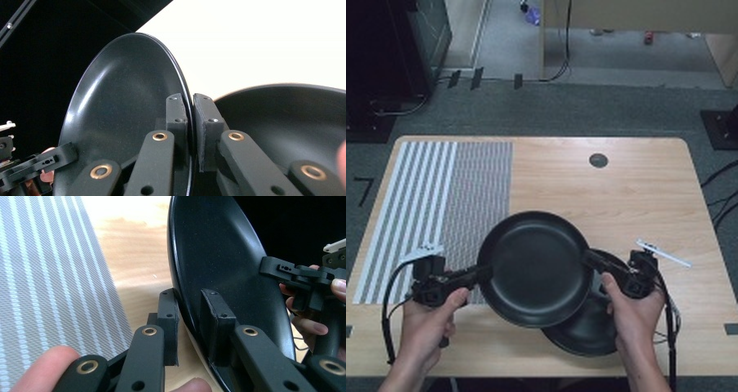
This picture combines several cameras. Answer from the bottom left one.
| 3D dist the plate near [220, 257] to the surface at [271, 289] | 91 millimeters |
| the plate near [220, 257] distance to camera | 196 millimeters |
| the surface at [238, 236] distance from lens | 227 millimeters |
